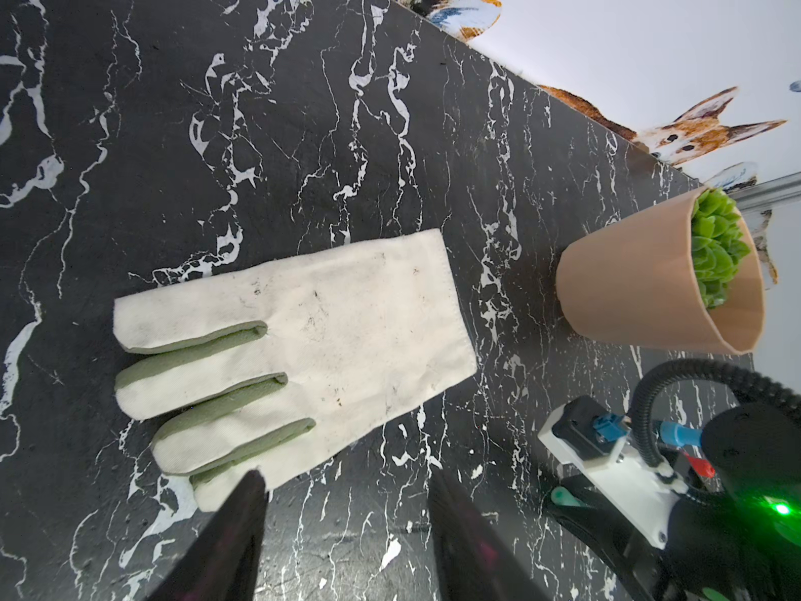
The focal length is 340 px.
What's the remaining forward stroke to the potted plant @ column 660, row 281? Tell me briefly.

Close to 7.5 in.

How far left/right must the TCP travel to sit in line with the potted plant @ column 660, row 281? Tell me briefly.

10.0 in right, more or less.

In gripper-forward terms, how far away is the green succulent @ column 721, row 249 from the tips? Tell me briefly.

7.9 in.

I need to line up with the green succulent @ column 721, row 249. How far sideways? Tell me briefly.

That's 11.9 in right.

